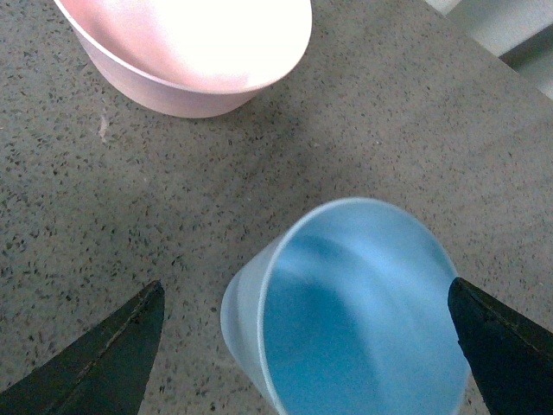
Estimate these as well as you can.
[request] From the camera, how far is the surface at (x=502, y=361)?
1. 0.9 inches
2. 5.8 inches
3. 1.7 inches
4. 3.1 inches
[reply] 4
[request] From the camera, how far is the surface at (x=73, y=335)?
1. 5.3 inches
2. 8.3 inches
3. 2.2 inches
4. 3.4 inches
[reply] 1
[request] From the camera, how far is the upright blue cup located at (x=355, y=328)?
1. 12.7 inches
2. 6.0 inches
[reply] 2
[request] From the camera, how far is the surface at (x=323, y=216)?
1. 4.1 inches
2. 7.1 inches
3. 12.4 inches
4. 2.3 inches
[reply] 1
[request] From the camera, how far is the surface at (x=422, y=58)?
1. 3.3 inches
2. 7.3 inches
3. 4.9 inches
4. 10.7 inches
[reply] 4
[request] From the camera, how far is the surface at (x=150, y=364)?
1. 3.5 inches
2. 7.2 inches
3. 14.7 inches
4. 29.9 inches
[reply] 1
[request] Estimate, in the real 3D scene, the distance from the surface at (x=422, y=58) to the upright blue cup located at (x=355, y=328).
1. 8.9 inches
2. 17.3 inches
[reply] 1
